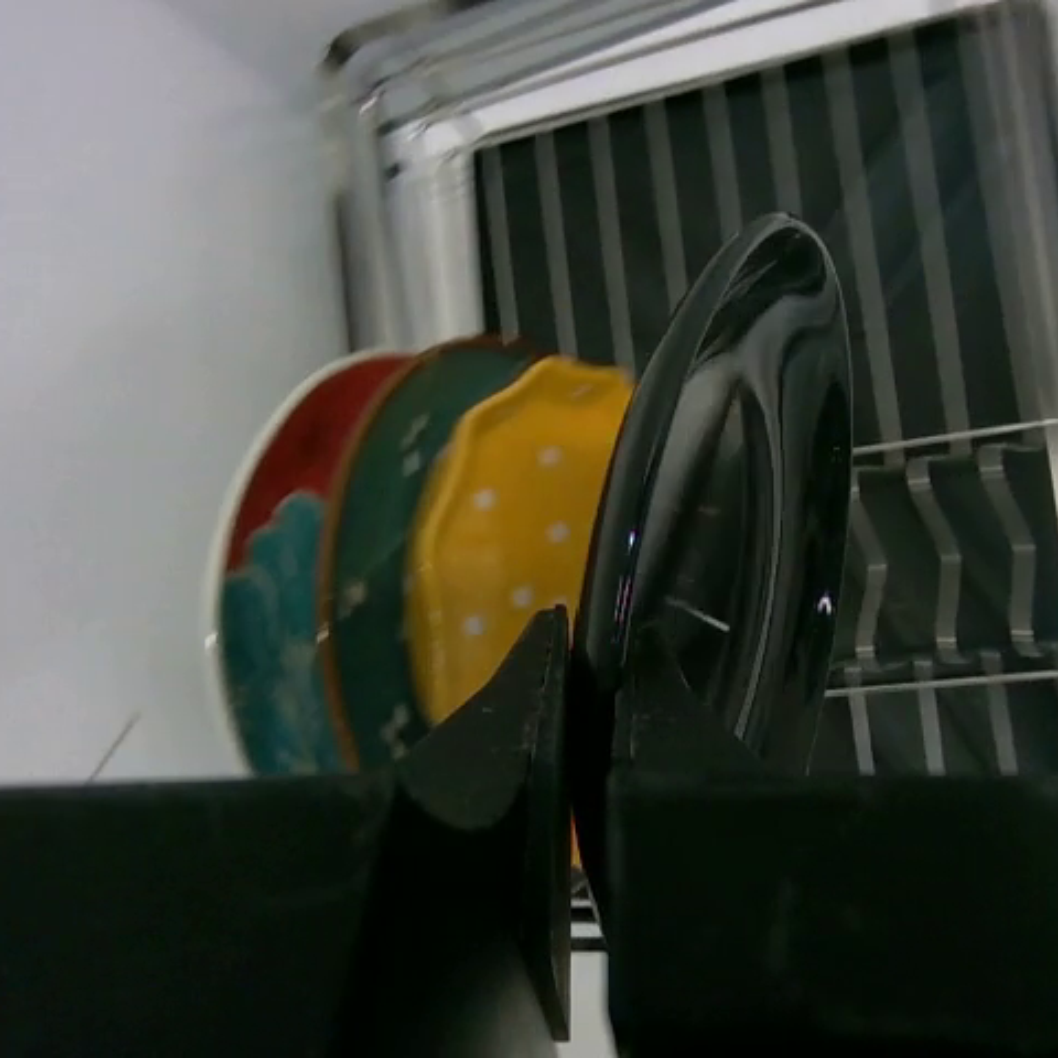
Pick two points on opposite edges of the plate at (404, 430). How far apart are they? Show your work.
Real size ≈ 14.1 cm
Opposite edges: (339, 741), (457, 342)
Apparent size = √((457 - 339)² + (741 - 342)²) = 416 px
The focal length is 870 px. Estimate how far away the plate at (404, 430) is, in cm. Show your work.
Depth = focal length × real size / apparent size = 870 × 14.1 / 416 = 29.5 cm
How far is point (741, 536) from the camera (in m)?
0.192
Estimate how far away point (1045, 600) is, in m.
0.369
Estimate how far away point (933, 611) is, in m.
0.386
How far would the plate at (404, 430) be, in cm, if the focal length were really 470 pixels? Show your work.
Depth = focal length × real size / apparent size = 470 × 14.1 / 416 = 15.9 cm
